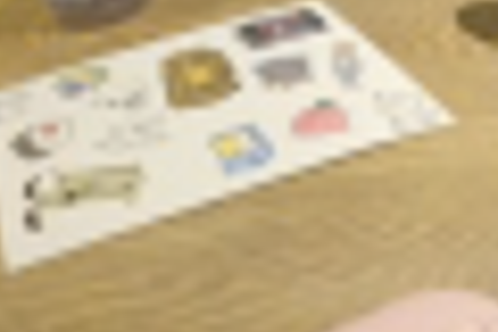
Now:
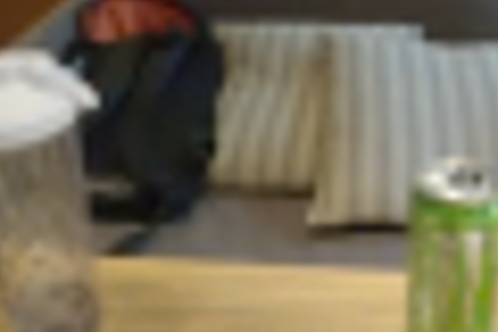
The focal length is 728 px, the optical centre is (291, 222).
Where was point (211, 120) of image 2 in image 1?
out of view
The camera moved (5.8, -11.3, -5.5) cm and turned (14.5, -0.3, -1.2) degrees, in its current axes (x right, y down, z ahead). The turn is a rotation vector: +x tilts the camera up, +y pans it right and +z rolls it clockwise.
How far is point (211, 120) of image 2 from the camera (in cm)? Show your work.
Match in image 1: out of view, so can't triangulate
Depth ≈ 131.9 cm
